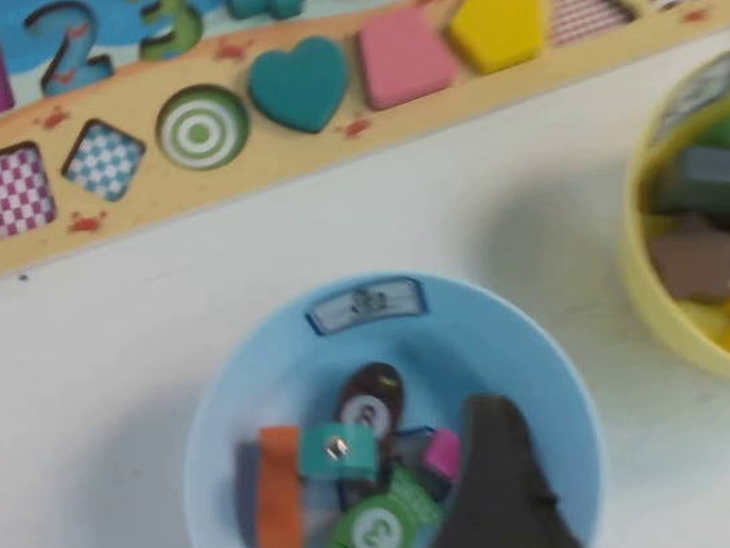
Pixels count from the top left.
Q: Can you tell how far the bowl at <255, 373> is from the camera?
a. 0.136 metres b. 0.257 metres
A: b.
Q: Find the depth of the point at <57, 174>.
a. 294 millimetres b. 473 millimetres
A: a.
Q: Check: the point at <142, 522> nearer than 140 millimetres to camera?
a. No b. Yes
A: a.
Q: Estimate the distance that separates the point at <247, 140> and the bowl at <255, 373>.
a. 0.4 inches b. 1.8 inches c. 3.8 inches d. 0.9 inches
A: c.
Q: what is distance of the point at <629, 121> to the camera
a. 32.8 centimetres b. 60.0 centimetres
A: a.
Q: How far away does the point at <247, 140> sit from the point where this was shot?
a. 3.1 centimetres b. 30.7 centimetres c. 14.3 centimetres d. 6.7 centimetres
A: b.
